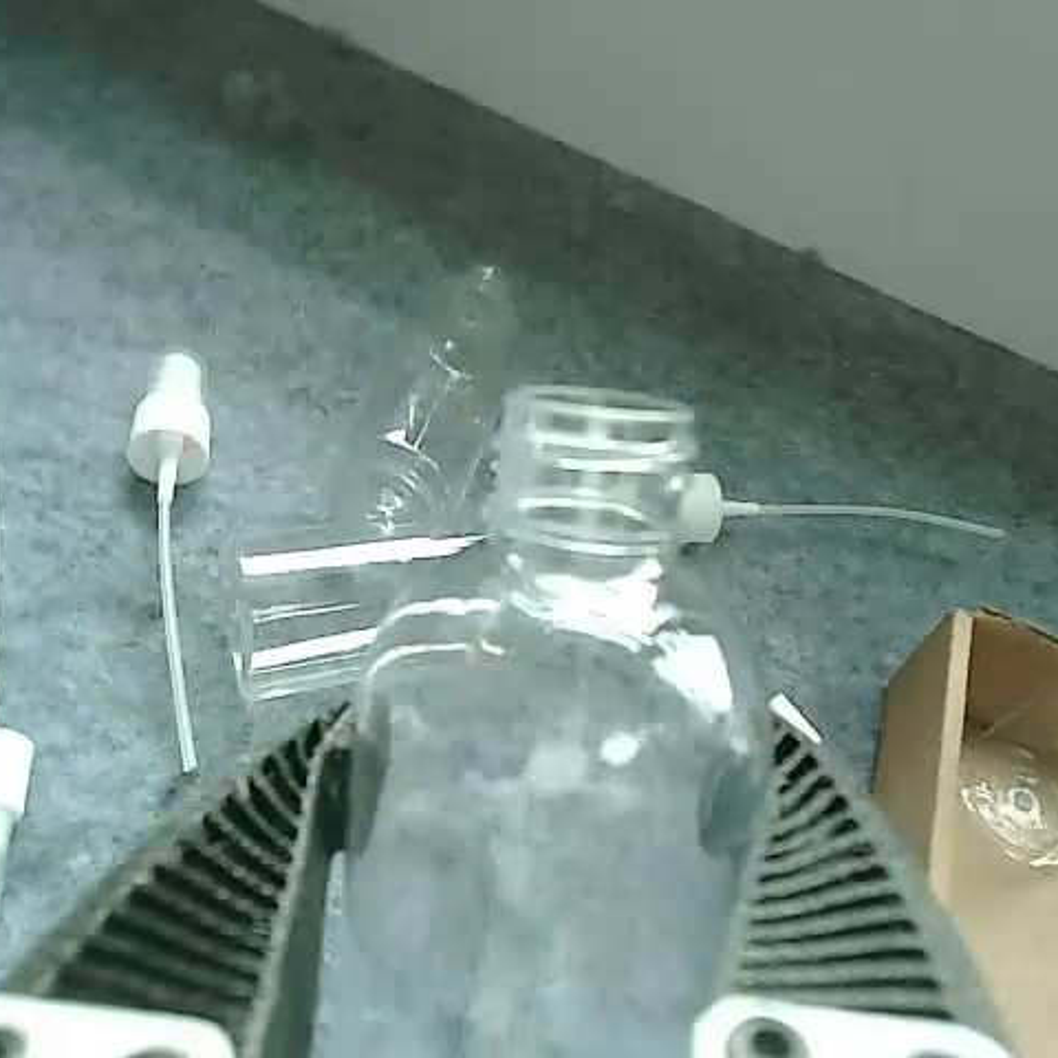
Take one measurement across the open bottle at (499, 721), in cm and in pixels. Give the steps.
Actual span ≈ 4.6 cm
Edges: (355, 721), (763, 721)
Span in pixels = 763 - 355 = 408 px
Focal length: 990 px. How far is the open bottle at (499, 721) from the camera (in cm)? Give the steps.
Distance = focal length · actual span / span in pixels = 990 · 4.6 / 408 = 11.2 cm
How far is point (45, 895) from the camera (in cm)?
22.4
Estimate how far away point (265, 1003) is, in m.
0.08
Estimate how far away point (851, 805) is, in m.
0.10
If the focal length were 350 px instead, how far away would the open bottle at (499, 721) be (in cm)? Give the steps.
Distance = focal length · actual span / span in pixels = 350 · 4.6 / 408 = 3.9 cm
